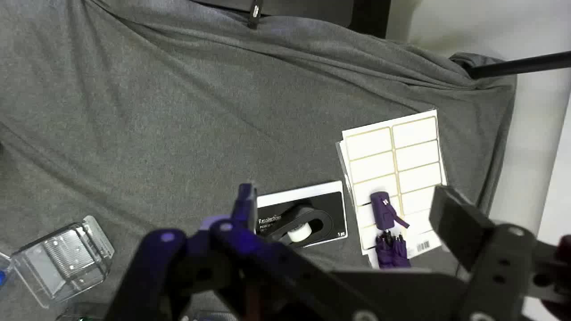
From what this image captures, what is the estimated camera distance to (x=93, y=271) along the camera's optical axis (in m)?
0.581

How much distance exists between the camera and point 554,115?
2.152 ft

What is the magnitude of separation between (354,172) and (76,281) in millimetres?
558

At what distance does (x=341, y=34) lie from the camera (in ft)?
2.051

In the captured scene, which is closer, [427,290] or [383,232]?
[427,290]

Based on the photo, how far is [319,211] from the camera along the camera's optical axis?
61.5cm

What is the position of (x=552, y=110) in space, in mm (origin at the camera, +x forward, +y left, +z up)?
(661, -538, 105)

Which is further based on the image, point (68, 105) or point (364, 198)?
point (364, 198)

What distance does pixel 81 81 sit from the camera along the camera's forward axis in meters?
0.551

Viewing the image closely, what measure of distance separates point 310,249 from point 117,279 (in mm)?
378

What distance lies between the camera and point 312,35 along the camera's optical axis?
2.011 ft

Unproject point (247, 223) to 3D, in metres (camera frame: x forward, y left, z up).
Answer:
(0.125, 0.015, -0.023)

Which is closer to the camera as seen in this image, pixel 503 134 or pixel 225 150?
pixel 225 150

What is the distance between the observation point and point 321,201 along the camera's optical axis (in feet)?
2.225

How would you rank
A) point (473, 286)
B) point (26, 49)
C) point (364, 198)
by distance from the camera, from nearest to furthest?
point (473, 286)
point (26, 49)
point (364, 198)

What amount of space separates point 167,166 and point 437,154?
56.4 centimetres

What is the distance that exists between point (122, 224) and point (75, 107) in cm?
22.1

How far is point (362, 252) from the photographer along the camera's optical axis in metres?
0.722

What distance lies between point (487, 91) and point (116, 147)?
757mm

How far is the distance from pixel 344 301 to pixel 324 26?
61.6 centimetres

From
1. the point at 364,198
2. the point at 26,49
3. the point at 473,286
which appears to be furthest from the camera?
the point at 364,198

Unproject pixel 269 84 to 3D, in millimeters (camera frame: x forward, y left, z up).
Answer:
(620, 31, 147)

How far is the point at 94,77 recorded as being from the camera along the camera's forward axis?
55.4cm
